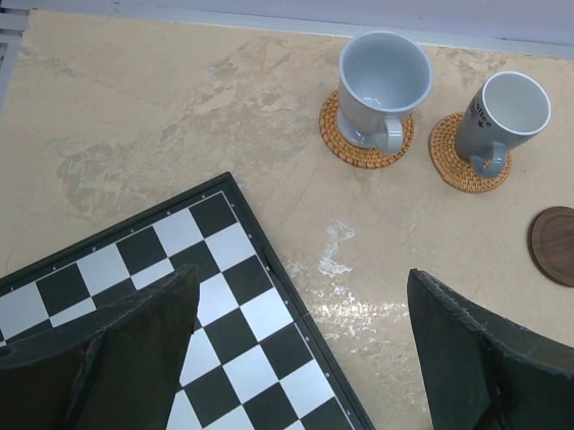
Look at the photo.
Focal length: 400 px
If a hand at the photo's centre retreats from the dark brown round wooden coaster at (568, 252), does it go right or left?
left
If this photo were printed on thin paper and viewed from the back against a light, which side would the dark brown round wooden coaster at (568, 252) be on, left or right?
left
